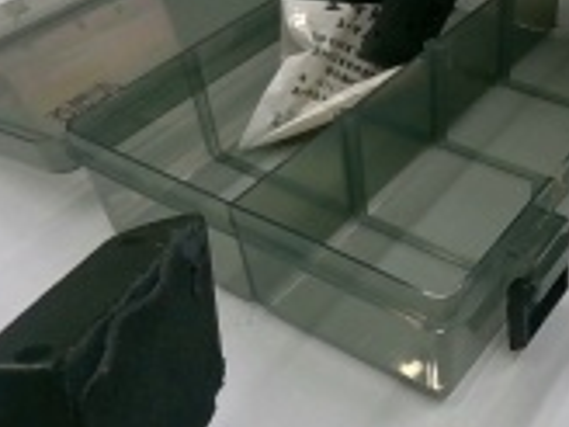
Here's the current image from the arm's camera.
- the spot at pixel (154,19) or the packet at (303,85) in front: The packet at (303,85).
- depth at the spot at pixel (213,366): 4.0 in.
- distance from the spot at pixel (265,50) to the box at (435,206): 3.5 in.
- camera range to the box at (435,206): 9.7 in.
